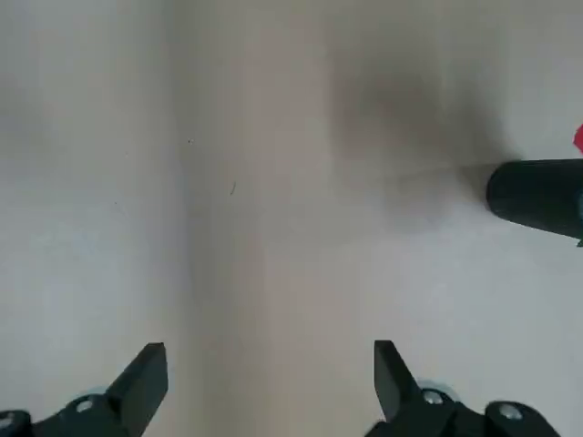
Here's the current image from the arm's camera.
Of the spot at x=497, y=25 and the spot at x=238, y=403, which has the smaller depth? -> the spot at x=497, y=25
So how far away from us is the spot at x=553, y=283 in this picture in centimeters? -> 57.1 cm
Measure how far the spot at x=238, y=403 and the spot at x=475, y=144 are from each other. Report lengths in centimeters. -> 57.6 cm
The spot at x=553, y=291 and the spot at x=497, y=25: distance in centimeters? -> 42.7 cm
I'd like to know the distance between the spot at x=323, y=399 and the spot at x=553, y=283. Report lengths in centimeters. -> 42.6 cm
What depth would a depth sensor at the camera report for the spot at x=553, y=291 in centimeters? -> 57.3 cm
